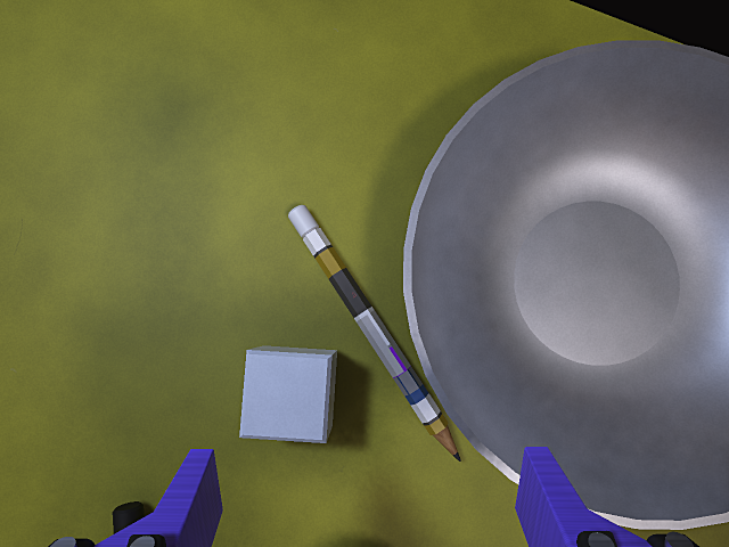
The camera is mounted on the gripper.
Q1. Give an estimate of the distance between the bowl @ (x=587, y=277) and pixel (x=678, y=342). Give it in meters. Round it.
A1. around 0.05 m

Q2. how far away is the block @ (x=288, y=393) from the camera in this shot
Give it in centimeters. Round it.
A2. around 18 cm

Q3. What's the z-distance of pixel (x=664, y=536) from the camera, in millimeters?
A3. around 96 mm

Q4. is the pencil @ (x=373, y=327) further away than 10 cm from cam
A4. yes

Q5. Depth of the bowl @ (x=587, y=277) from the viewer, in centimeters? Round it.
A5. around 21 cm

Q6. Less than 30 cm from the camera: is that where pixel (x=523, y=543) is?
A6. yes

